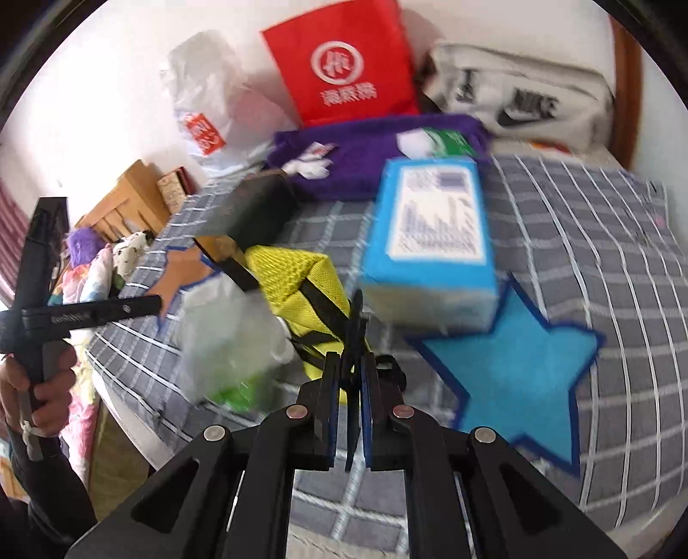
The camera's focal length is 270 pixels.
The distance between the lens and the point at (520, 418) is 133mm.
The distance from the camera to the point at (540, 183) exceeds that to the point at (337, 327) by 122mm.
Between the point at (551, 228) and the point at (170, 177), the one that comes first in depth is the point at (551, 228).
